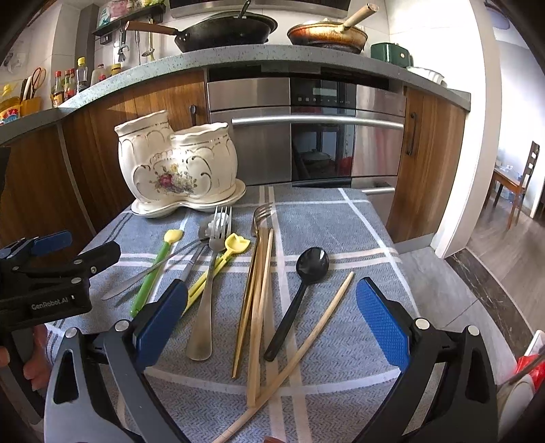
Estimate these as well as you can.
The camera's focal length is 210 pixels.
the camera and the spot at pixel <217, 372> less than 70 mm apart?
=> No
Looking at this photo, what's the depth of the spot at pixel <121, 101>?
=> Depth: 363 mm.
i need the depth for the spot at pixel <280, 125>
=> Roughly 487 mm.
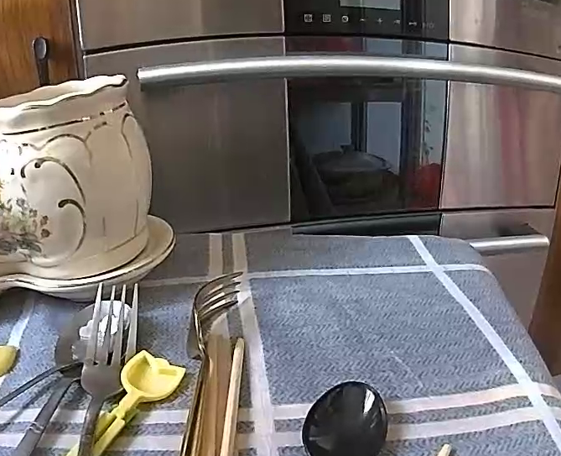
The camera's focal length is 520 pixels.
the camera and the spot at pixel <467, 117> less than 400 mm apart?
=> No
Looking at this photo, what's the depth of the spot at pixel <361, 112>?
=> Depth: 560 mm.
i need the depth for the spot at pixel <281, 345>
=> Roughly 238 mm.
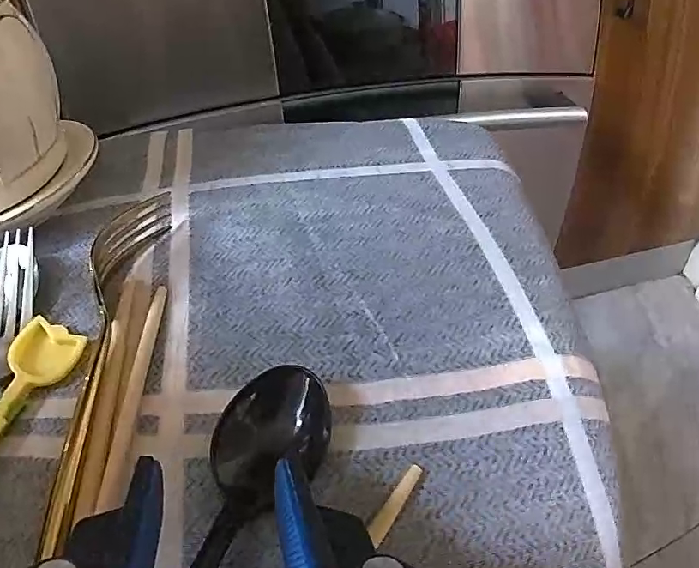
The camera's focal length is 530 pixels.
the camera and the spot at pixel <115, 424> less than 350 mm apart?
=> Yes
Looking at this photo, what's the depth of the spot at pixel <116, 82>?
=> Depth: 418 mm.
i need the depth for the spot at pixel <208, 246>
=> Roughly 201 mm.
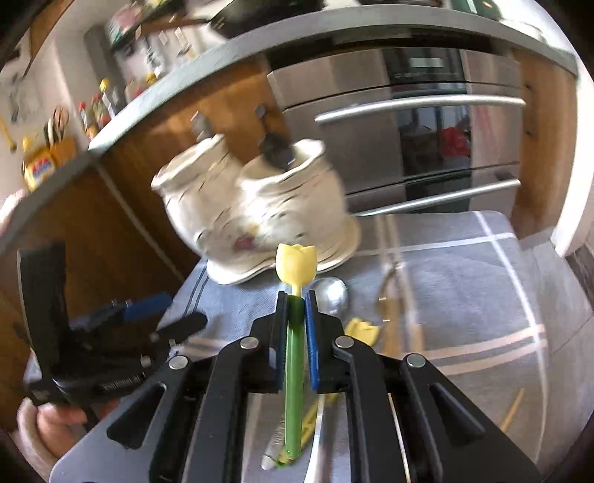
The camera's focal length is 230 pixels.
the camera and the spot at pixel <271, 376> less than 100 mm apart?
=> Yes
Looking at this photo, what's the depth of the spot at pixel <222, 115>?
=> Depth: 364 mm.
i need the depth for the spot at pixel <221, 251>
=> Roughly 217 mm.
